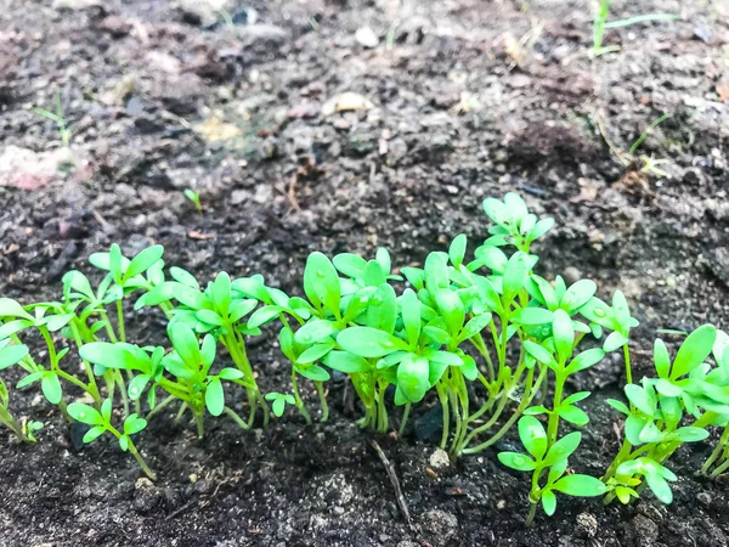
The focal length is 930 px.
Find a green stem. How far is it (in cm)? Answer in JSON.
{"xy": [513, 416], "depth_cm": 28.4}
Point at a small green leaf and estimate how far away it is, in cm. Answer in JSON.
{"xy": [368, 342], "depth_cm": 24.6}
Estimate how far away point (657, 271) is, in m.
0.341
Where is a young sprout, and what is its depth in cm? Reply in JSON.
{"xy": [667, 416], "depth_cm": 24.6}
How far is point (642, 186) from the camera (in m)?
0.357
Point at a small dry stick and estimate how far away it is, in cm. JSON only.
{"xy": [393, 480], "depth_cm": 28.7}
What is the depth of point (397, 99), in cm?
40.3
